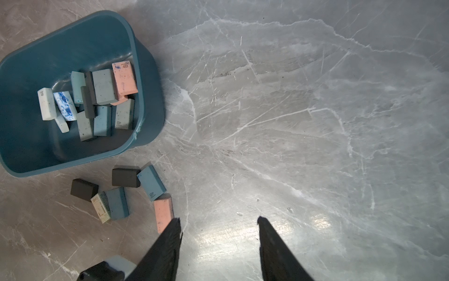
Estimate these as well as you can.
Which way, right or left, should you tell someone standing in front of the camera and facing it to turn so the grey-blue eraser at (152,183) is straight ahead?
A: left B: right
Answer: B
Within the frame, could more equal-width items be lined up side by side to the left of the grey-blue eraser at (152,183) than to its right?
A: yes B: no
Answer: B
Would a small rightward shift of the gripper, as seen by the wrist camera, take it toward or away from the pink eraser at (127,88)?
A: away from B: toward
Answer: A
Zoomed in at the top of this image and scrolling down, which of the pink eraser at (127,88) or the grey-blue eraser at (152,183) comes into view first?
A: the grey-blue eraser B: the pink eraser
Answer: B
